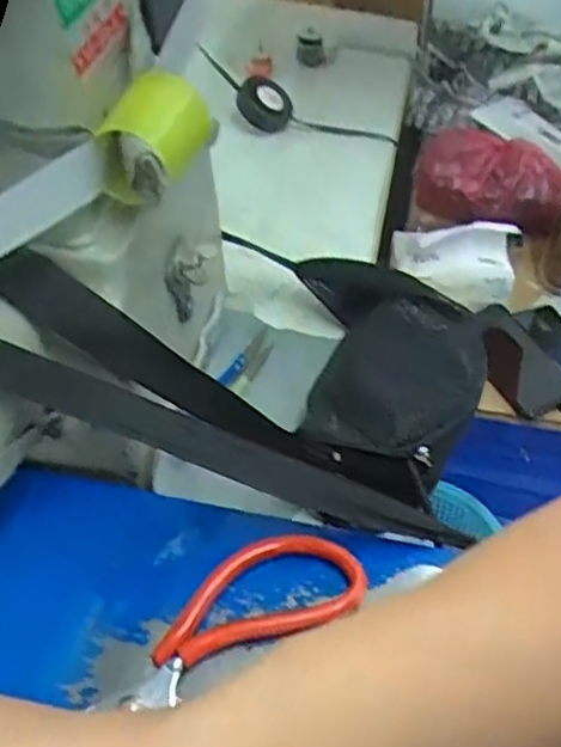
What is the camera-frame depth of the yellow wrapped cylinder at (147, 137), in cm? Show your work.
Opposite edges: (194, 87), (104, 193)
True size parallel to the image plane ≈ 6.3 cm
Size in pixels = √((194 − 104)² + (193 − 87)²) = 139 px
Focal length ≈ 750 px
Distance from the camera = focal length × true size ÷ size in pixels = 750 × 6.3 ÷ 139 = 34.0 cm
